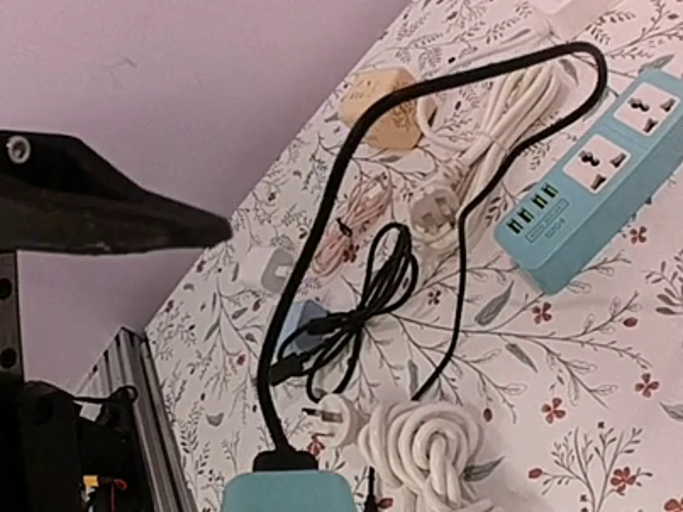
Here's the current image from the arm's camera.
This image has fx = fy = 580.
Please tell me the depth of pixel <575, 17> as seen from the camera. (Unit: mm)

423

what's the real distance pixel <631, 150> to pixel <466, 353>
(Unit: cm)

16.2

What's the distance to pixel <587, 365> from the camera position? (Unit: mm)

297

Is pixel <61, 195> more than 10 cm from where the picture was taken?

nope

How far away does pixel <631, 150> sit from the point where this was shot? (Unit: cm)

31.0

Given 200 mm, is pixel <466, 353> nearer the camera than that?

nope

